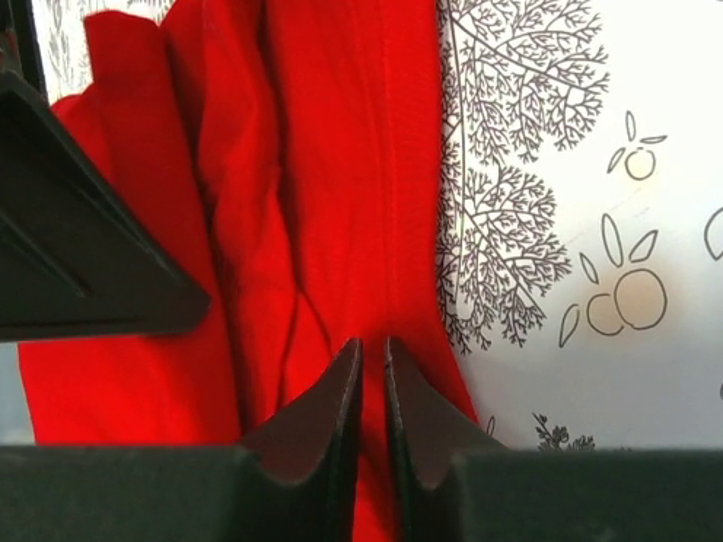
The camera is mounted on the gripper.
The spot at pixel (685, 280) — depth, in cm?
10 cm or so.
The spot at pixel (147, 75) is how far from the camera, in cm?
Maybe 18 cm.
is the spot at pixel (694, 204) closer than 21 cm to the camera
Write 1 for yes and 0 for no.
1
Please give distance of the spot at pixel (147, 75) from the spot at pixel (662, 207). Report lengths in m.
Roughly 0.15 m.
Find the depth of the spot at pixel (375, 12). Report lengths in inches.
Roughly 5 in.
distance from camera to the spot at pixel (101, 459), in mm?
It's 35 mm away.
